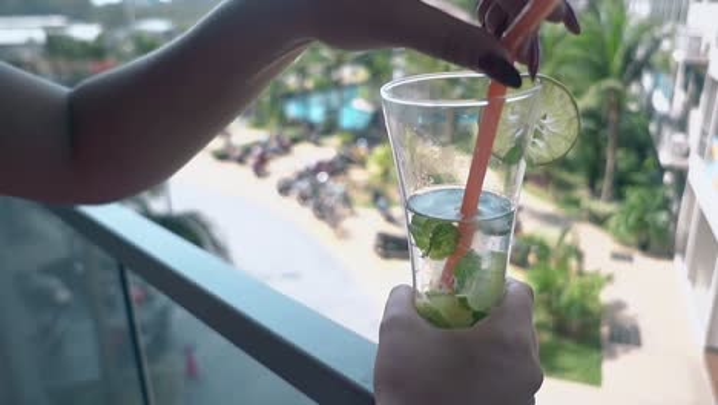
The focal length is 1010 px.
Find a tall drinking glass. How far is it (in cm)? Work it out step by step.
Pixel: (444, 183)
Edges: (453, 72), (459, 327)
Span in pixels = √((459 - 453)² + (327 - 72)²) = 255 px
Real span ≈ 13.8 cm
Distance = focal length × real span / span in pixels = 1010 × 13.8 / 255 = 54.7 cm
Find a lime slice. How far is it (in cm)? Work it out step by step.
Pixel: (554, 123)
Edges: (548, 163), (560, 83)
Span in pixels = √((560 - 548)² + (163 - 83)²) = 81 px
Real span ≈ 4.5 cm
Distance = focal length × real span / span in pixels = 1010 × 4.5 / 81 = 56.1 cm
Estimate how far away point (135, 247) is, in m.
0.794
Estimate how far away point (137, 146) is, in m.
0.661
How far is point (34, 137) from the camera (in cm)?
67.3
